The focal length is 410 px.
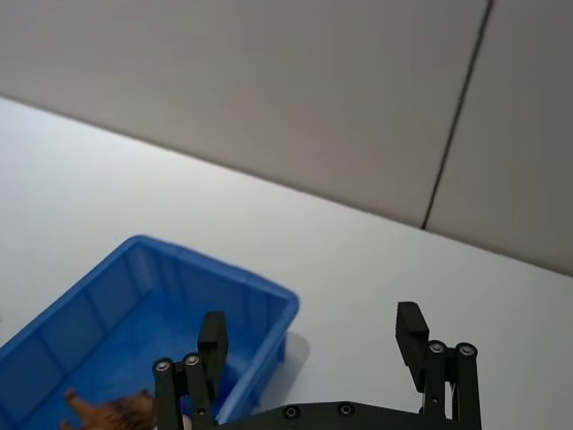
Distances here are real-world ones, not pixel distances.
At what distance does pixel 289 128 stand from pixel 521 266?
1.067 ft

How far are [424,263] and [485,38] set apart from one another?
240 mm

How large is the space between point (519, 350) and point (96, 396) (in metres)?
0.383

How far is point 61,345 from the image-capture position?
0.337 meters

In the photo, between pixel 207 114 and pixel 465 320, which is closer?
pixel 465 320

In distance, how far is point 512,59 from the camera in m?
0.365

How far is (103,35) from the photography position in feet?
1.898

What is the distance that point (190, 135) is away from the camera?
0.614 metres

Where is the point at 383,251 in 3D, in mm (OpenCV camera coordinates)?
(115, 43, 478)

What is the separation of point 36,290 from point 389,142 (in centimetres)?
41.9

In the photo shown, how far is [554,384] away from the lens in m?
0.351

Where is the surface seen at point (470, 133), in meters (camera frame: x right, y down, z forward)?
(0.194, -0.086, 0.421)

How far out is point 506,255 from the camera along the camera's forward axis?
1.583 feet

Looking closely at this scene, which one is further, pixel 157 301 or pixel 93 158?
pixel 93 158

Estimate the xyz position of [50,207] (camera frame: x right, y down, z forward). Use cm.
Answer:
(-30.8, -1.0, 53.7)

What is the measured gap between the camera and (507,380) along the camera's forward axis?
0.354 m

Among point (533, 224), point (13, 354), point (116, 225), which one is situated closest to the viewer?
point (13, 354)

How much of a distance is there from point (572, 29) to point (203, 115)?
43.5cm

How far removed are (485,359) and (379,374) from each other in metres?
0.104

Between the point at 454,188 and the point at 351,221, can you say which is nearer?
the point at 454,188

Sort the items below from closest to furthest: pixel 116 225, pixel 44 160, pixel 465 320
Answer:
pixel 465 320 < pixel 116 225 < pixel 44 160

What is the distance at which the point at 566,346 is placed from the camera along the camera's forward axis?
1.249 ft

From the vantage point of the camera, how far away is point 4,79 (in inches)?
29.35
